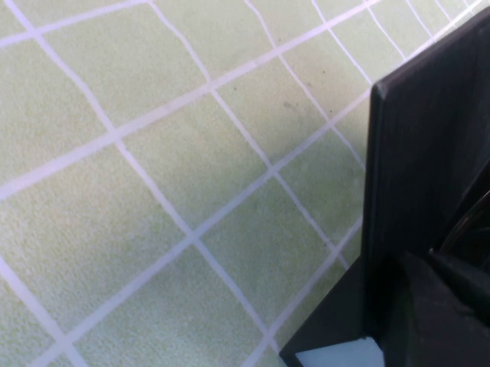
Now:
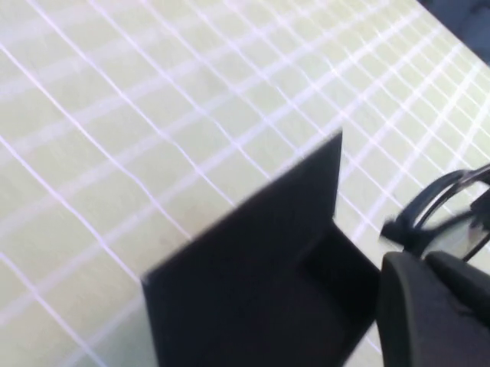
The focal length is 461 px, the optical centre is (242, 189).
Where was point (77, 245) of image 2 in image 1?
[181, 87]
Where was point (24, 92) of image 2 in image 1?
out of view
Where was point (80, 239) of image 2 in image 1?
[184, 81]
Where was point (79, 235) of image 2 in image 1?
[182, 73]
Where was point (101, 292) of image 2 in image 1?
[216, 165]
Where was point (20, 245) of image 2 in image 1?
[97, 67]
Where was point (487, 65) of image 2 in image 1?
out of view
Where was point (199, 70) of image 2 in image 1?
out of view
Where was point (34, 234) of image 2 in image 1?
[117, 55]
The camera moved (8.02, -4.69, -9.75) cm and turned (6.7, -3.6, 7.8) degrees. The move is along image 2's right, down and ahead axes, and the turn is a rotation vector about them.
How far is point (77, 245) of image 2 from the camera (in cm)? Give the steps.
In image 1: (181, 87)
Lens distortion: small
With the camera's turn undone = (181, 87) rotated by (-6.7, 3.6, -7.8) degrees = (202, 150)
Parallax in x = 202 − 77 = 125 px
Pixels from centre = 202 − 242 = -40 px
Depth = (focal length × move right − pixels from centre × move ahead) / parallax = (461 × 8.02 − (-40) × (-9.75)) / 125 = (3697.22 − 390) / 125 = 3307.22 / 125 = 26.5 cm
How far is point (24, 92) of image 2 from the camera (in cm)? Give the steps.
In image 1: out of view, so can't triangulate
Depth ≈ 30.9 cm
